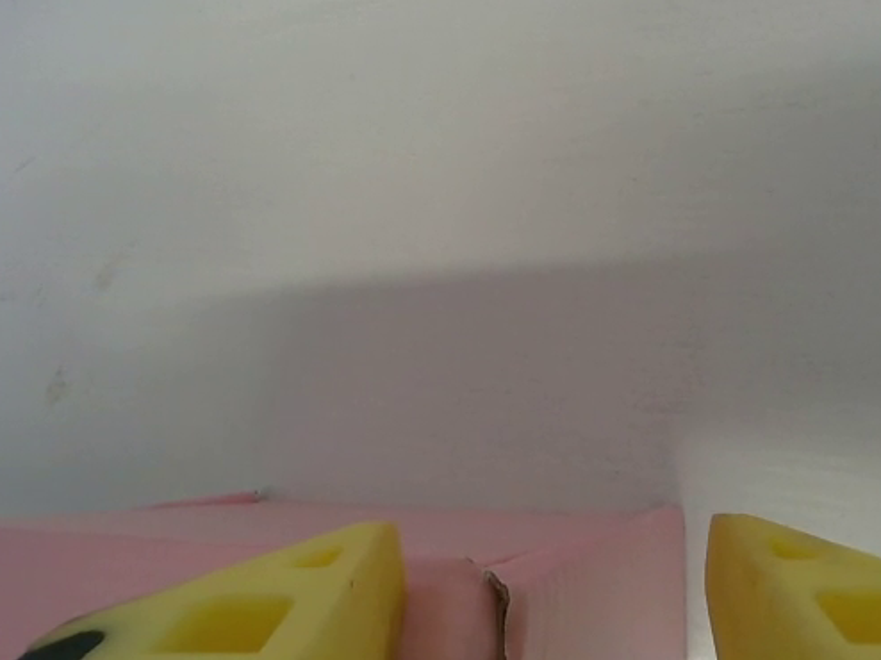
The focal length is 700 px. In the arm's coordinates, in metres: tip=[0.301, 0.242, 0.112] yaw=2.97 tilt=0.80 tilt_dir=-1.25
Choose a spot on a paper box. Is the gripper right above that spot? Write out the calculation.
Paper box: at (582, 603)
Spot straight below the gripper: (710, 495)
Offset right in the picture ≈ -0.005 m
Offset up in the picture ≈ -0.012 m
Picture right, in the arm's axes = (cos(yaw), sin(yaw)) = (cos(2.97), sin(2.97)) = (-0.985, 0.171)
Picture up, in the arm's axes = (-sin(yaw), cos(yaw)) = (-0.171, -0.985)
Move = offset right * picture right + offset up * picture up = -0.005 * (-0.985, 0.171) + (-0.012) * (-0.171, -0.985) = (0.007, 0.011) m
Goal = tip + move = (0.301, 0.242) + (0.007, 0.011) = (0.308, 0.253) m
Distance to move = sqrt(0.007^2 + 0.011^2) = 0.013 m
Lined up (within 0.02 m)? 0.013 < 0.02, so yes
